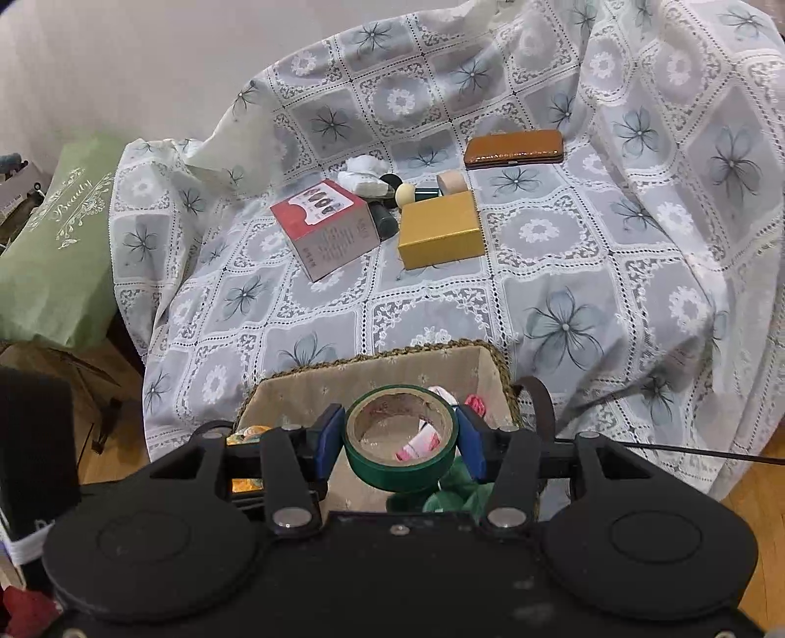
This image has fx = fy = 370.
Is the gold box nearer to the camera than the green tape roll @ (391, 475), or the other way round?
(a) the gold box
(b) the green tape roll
b
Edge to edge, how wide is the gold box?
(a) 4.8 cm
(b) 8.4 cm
b
